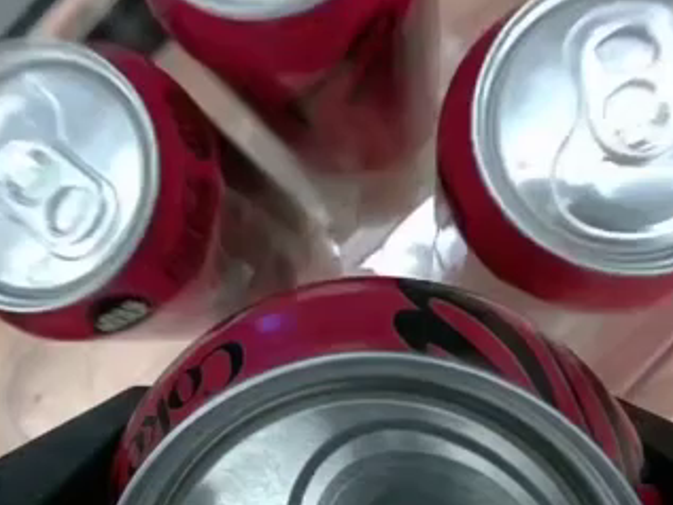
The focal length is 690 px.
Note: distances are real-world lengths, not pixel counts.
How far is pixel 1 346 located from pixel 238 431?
0.243 meters

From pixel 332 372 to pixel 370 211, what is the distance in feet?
0.645

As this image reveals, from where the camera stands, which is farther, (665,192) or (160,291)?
(160,291)

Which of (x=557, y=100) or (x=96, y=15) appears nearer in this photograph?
(x=557, y=100)

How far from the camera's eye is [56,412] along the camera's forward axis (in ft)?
0.866

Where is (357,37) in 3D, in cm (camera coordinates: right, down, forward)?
(0.4, -4.4, 14.4)

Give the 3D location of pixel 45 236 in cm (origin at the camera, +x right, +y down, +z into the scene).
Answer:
(-5.7, -0.3, 13.2)

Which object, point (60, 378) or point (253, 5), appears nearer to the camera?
point (253, 5)

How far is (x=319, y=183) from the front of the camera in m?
0.261

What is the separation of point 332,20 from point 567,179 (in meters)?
0.054

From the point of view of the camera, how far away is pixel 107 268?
0.429ft

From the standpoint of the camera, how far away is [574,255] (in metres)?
0.122

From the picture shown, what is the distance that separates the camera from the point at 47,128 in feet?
0.442

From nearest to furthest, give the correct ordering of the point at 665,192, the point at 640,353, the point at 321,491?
1. the point at 321,491
2. the point at 665,192
3. the point at 640,353

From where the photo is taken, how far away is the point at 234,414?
0.064m

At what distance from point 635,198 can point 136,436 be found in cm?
9.3

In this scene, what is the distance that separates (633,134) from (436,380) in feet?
0.266

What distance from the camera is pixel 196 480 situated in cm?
6.4

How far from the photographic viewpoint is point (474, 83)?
12.9cm

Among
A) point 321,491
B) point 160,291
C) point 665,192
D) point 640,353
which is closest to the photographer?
point 321,491

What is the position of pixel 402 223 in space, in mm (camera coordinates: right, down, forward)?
(24, -10, 255)

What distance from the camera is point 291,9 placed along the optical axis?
0.135 metres

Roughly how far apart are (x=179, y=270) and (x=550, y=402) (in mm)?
95
